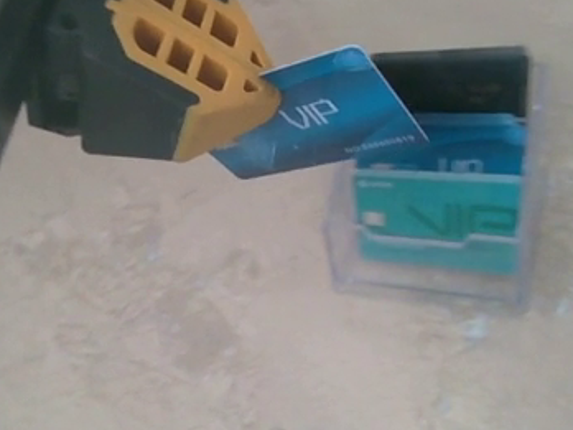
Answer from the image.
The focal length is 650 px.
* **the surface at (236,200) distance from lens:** 18 in
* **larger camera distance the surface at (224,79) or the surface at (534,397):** The surface at (534,397)
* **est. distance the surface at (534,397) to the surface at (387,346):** 3 in
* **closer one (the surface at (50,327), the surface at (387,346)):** The surface at (387,346)
